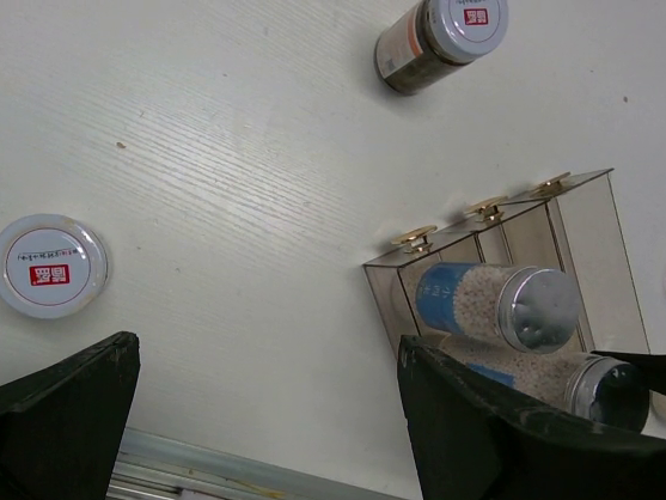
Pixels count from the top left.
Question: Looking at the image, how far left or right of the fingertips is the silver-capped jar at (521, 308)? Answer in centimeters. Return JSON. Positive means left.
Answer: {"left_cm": -15.7}

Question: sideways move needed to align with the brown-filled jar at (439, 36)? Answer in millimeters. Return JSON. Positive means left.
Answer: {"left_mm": -116}

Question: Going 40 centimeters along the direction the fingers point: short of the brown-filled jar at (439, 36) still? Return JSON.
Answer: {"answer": false}

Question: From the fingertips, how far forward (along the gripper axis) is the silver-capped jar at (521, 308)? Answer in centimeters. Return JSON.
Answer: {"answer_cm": 10.0}

